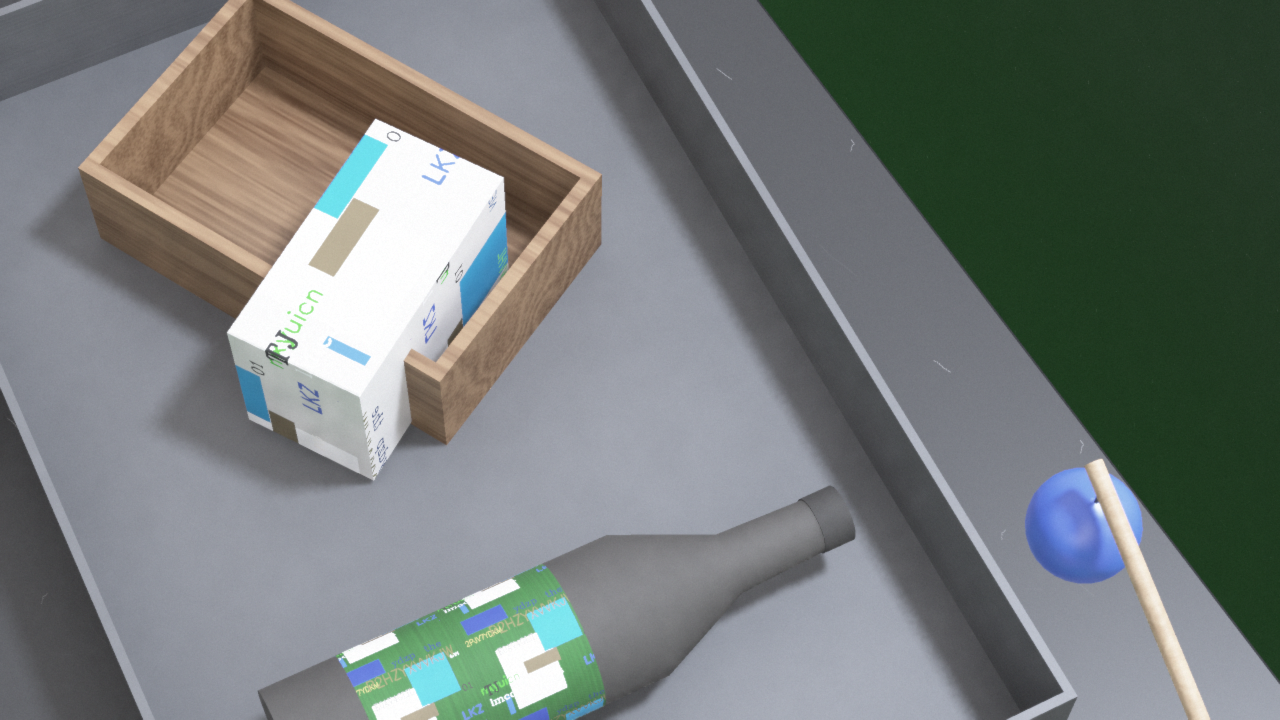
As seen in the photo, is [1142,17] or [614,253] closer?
[614,253]

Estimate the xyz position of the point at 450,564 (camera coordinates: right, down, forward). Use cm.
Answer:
(-9.7, 10.5, 132.8)

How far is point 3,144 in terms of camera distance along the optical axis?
4.746 ft

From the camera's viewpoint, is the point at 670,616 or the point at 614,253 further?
the point at 614,253

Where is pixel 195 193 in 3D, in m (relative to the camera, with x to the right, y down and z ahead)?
(-0.246, -0.092, 1.430)

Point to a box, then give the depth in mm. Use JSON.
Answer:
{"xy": [369, 296], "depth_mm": 1290}

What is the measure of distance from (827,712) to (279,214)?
0.411 m

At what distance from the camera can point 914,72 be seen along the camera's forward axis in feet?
6.232

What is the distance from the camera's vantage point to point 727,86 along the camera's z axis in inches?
58.14

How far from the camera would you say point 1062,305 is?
6.100 feet

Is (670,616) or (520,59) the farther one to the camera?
(520,59)

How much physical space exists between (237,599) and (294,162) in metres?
0.263

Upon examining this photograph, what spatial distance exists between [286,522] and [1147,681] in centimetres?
44.8

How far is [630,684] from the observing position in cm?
125.3

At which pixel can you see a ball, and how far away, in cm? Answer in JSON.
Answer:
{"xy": [1076, 528], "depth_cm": 87.0}

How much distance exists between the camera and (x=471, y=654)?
4.013 feet

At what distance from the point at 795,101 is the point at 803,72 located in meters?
0.021

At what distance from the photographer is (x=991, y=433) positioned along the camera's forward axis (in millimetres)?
1373

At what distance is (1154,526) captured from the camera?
134.8cm
